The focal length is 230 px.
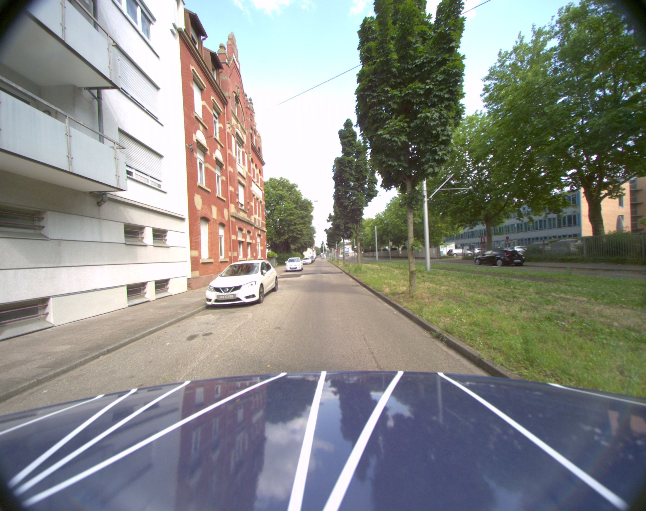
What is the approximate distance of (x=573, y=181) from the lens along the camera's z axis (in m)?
17.2

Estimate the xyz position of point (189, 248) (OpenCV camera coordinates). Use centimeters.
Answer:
(-665, -49, 1119)

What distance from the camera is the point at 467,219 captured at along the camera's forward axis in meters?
27.6

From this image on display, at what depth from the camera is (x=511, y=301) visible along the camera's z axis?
6562 mm

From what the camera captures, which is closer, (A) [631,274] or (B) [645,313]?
(B) [645,313]

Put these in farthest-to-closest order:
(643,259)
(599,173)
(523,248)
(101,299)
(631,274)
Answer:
(523,248), (599,173), (643,259), (631,274), (101,299)

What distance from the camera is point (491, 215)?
28.4 metres

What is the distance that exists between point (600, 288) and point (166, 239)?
53.3 ft

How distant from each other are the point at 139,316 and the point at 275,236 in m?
35.9

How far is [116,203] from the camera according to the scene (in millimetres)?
7187

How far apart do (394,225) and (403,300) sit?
1508 inches

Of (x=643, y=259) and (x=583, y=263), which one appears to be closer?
(x=643, y=259)

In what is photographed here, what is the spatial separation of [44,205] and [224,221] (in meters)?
10.1

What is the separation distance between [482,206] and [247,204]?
90.9ft

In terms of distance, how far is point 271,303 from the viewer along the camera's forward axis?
8465 millimetres

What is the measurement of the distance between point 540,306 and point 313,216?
138ft

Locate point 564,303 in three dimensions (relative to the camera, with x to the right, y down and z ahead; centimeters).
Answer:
(650, 121, 614)

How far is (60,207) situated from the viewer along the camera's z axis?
5.70 meters

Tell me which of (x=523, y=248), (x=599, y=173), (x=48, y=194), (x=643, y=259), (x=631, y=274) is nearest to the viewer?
(x=48, y=194)

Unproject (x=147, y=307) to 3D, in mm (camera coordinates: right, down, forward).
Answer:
(-6432, 1775, 8262)

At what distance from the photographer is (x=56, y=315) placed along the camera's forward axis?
551 centimetres

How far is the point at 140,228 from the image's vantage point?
8.20 meters
